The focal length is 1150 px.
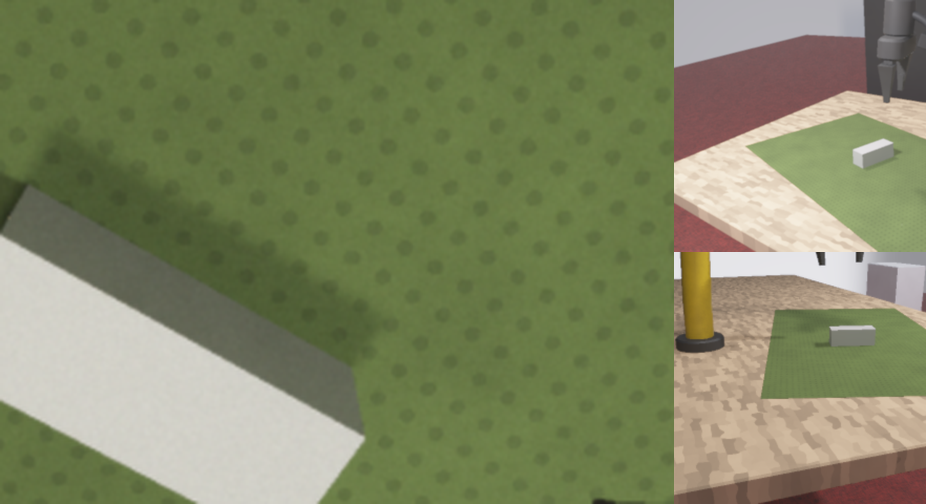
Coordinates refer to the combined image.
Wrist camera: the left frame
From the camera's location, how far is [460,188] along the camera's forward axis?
0.826ft

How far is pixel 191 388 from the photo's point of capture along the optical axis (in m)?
0.229

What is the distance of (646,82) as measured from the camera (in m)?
0.246

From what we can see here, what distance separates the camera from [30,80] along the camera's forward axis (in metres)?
0.236

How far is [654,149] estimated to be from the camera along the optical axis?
0.252m

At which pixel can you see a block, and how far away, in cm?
(154, 367), 22.7 cm
